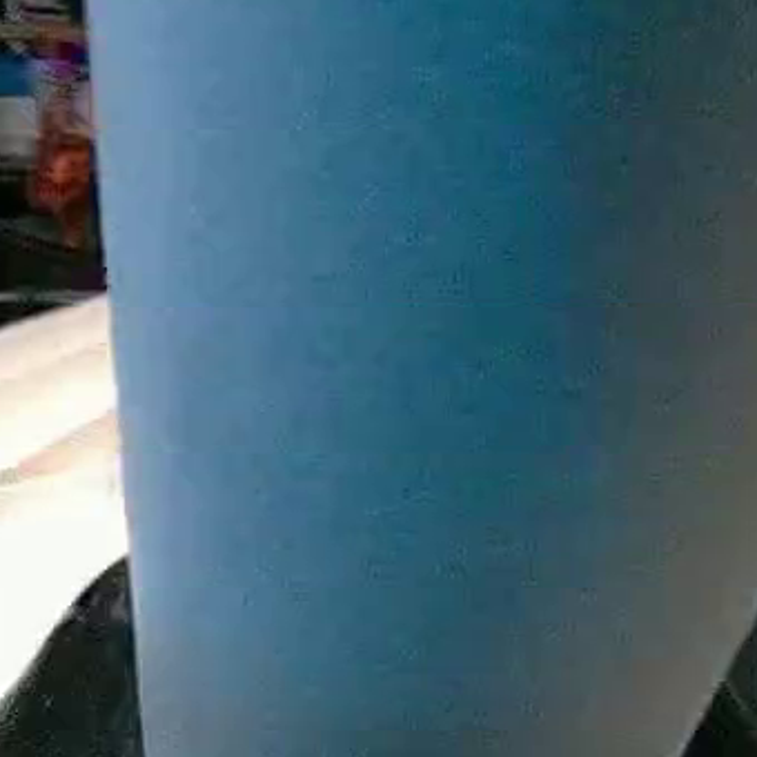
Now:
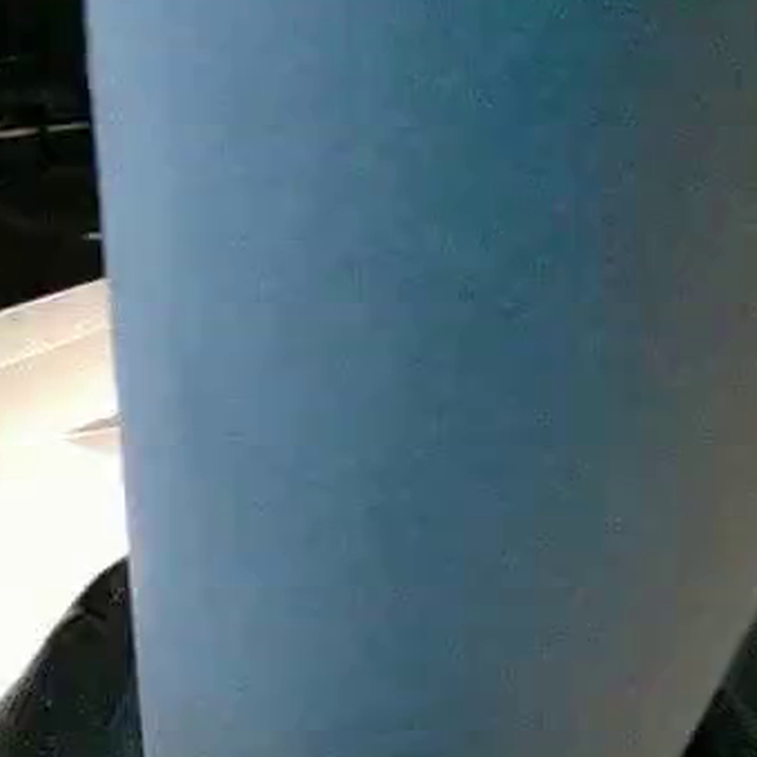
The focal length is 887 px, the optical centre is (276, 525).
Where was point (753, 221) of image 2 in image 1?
on the gripper
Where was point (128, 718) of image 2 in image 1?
on the gripper
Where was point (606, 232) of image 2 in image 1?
on the gripper
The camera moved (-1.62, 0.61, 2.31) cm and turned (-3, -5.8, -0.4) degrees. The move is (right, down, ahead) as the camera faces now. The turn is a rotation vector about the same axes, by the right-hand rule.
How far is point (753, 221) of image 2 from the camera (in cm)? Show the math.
Same point in image 1: it moves with the camera, so can't triangulate
Estimated depth ≈ 3.9 cm
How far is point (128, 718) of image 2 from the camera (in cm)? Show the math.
Same point in image 1: it moves with the camera, so can't triangulate
Estimated depth ≈ 7.3 cm
